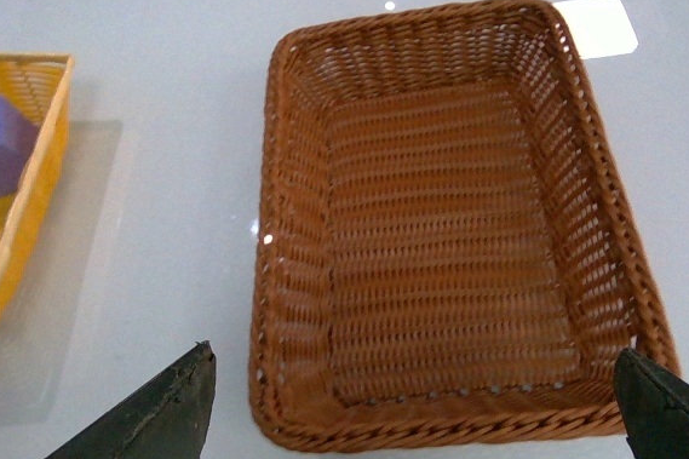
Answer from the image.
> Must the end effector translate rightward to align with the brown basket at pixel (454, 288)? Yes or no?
Yes
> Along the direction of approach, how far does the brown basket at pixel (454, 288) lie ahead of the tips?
22 cm
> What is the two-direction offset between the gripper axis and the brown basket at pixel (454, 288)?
Right by 5 cm / down by 13 cm
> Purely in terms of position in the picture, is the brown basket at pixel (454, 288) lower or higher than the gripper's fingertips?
Higher
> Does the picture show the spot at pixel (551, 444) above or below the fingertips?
Below
